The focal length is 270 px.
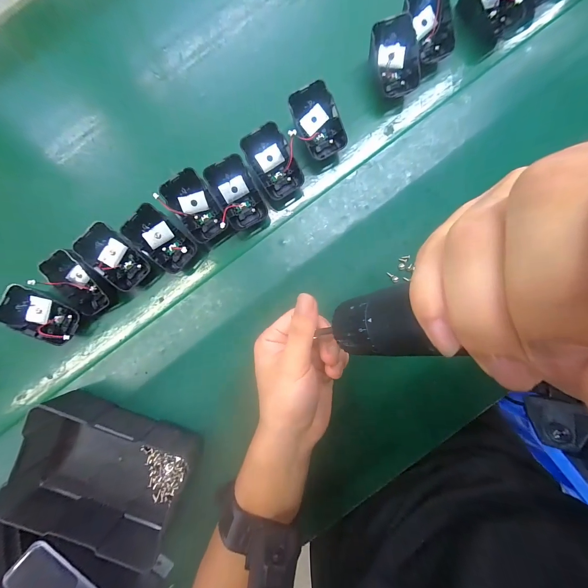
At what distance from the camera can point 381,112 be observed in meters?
0.320

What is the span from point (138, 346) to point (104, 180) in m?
0.416

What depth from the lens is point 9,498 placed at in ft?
0.852

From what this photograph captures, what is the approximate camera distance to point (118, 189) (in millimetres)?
557

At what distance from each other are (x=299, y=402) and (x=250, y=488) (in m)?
0.087

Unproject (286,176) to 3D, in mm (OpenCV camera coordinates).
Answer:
(-8, -130, 303)

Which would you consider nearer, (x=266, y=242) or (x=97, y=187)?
(x=266, y=242)

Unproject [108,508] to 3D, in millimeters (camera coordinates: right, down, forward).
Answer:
(-201, 232, 296)

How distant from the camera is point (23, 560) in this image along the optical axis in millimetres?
253

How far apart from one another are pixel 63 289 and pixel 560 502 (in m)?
0.499

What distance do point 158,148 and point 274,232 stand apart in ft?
1.292

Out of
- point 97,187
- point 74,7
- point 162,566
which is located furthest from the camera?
point 97,187

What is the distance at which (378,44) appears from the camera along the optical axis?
291 mm

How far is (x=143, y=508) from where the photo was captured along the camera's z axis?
1.022 feet

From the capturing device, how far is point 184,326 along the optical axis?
309mm

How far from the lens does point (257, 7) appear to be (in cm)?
31.8

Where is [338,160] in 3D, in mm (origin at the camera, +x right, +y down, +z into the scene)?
(52, -153, 314)

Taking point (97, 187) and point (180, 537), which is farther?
point (97, 187)

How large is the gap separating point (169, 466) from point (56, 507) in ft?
0.398

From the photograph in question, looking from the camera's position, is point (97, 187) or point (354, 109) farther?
point (97, 187)

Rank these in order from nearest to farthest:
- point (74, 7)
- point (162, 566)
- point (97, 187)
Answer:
point (162, 566), point (74, 7), point (97, 187)

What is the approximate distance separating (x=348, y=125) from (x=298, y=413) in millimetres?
322

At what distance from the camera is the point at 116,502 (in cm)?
29.8
